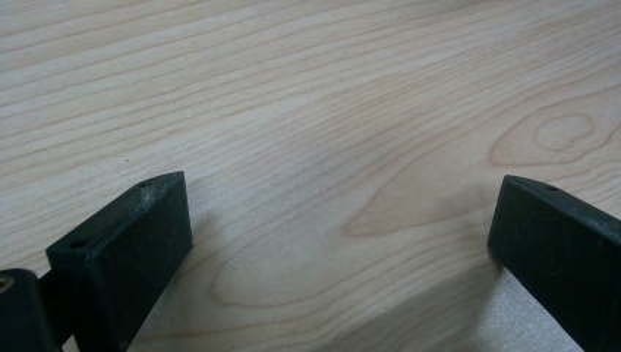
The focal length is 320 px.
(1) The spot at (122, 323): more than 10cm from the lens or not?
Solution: nope
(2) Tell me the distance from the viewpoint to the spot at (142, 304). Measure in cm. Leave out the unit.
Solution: 6.7
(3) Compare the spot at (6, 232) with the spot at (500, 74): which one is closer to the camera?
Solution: spot at (6, 232)
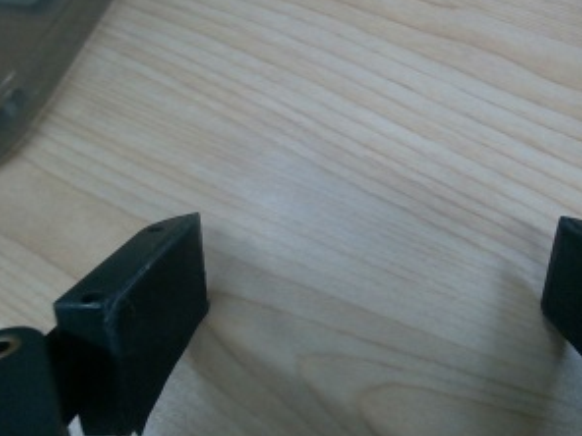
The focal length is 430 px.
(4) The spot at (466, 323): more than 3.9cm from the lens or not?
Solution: yep
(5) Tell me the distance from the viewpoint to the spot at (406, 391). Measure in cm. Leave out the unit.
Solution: 9.0
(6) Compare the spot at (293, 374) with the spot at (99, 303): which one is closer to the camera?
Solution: spot at (99, 303)
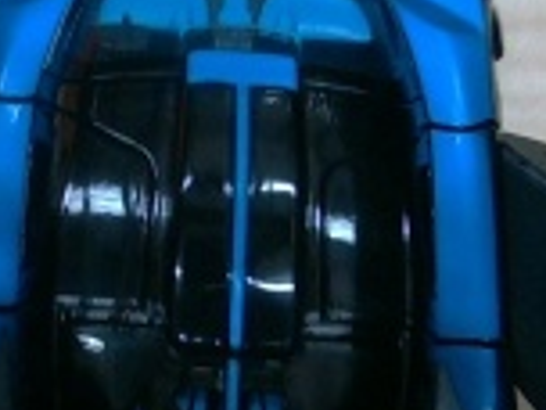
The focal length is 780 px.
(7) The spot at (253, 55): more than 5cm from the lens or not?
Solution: yep
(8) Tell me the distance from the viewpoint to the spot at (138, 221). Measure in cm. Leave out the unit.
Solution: 7.4
